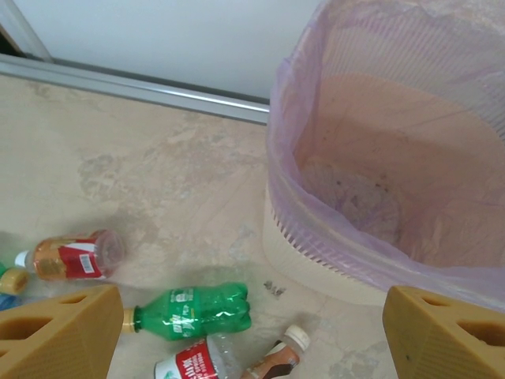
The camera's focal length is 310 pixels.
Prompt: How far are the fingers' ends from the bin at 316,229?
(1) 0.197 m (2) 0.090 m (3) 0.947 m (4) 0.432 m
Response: 2

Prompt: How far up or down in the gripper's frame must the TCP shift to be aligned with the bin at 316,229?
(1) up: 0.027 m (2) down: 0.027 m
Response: 2

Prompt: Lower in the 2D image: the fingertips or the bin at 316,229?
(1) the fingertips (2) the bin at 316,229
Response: 1

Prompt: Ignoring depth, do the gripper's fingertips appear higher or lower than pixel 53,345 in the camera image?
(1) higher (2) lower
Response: 1

